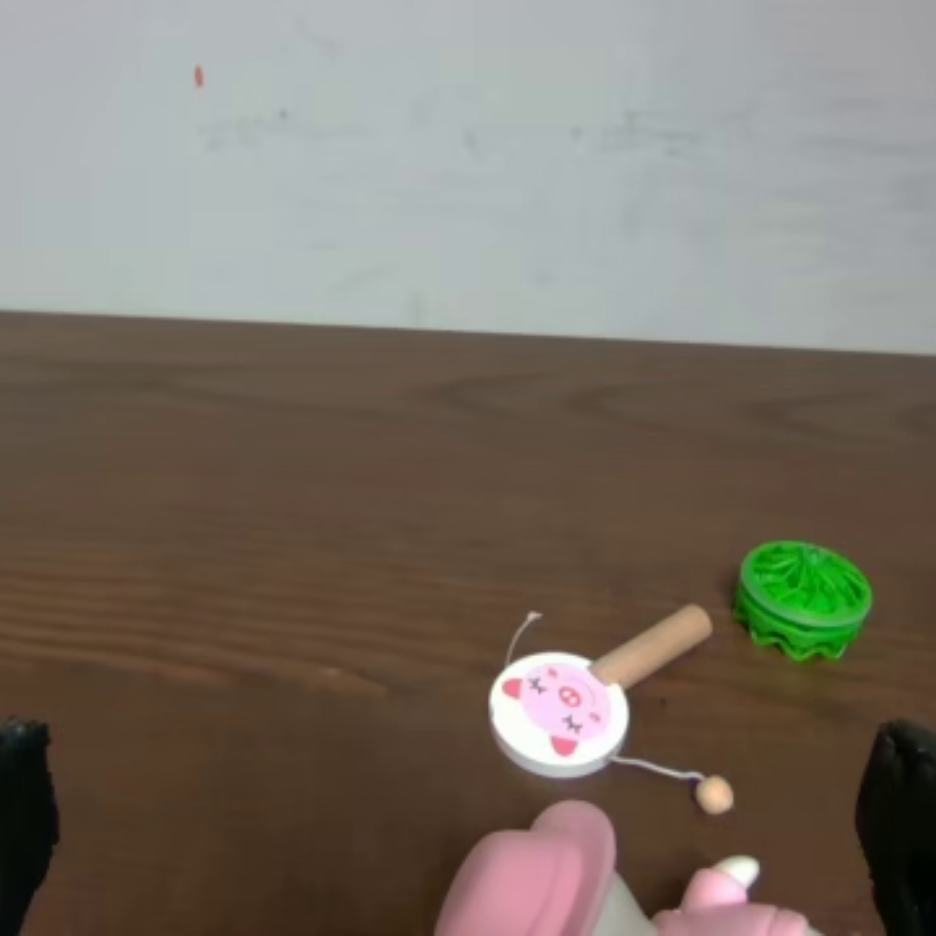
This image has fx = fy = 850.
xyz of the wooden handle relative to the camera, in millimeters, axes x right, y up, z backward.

92, -65, -336

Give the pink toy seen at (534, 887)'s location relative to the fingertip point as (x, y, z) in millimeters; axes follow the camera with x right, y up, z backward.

21, -66, -105

